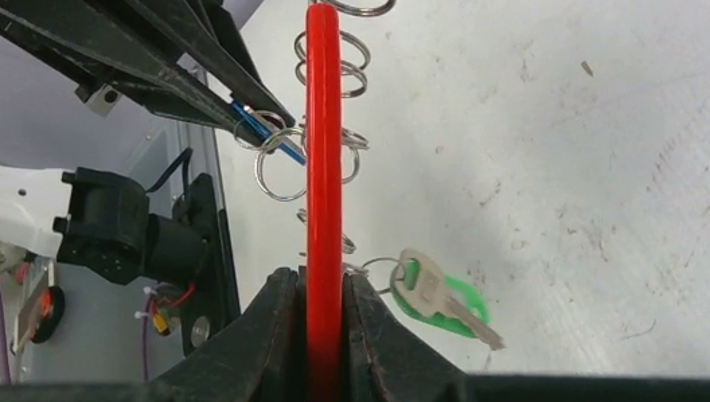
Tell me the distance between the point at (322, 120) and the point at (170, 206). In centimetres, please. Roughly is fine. Approximately 63 centimetres
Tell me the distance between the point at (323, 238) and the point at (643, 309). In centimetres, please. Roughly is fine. Approximately 24 centimetres
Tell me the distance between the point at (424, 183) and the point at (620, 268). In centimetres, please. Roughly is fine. Approximately 15 centimetres
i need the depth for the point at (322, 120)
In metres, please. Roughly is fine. Approximately 0.10 metres
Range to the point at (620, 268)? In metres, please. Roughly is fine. Approximately 0.30 metres
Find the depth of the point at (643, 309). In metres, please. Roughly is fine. Approximately 0.29 metres
